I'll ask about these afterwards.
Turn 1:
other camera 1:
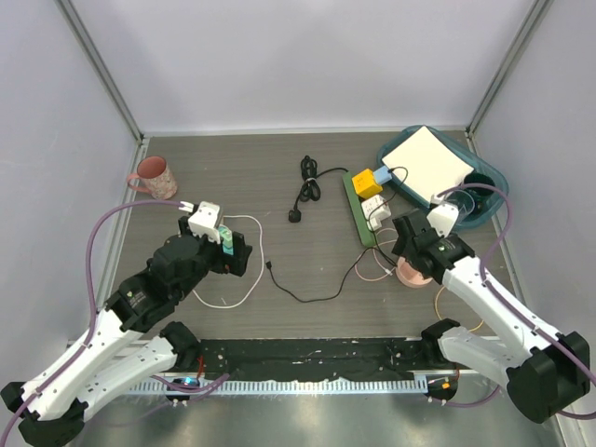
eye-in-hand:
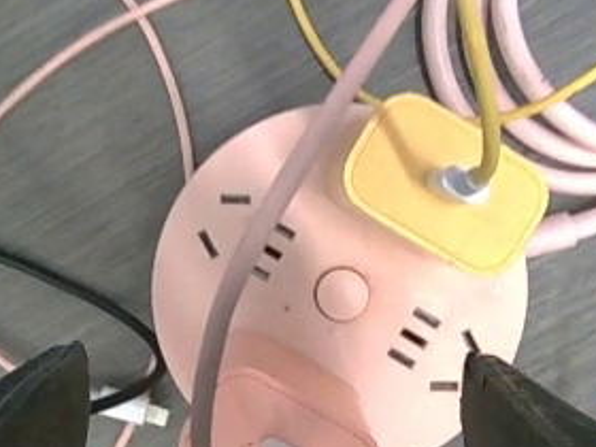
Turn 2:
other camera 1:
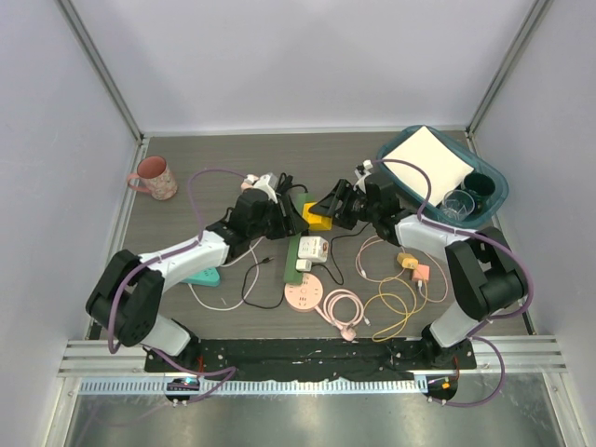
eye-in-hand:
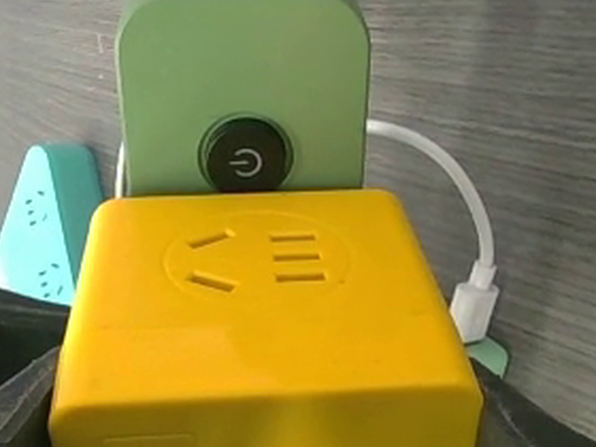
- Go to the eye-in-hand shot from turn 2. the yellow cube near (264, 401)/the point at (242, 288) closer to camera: The yellow cube near (264, 401).
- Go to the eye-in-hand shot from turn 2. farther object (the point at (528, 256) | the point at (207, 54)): The point at (528, 256).
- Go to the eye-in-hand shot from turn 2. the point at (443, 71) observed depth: 0.253 metres.
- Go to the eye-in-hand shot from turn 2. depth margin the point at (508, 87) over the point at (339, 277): 0.105 metres.
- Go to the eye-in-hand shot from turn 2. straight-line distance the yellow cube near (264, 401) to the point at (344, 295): 0.025 metres.
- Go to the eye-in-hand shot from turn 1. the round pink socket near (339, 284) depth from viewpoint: 0.217 metres.
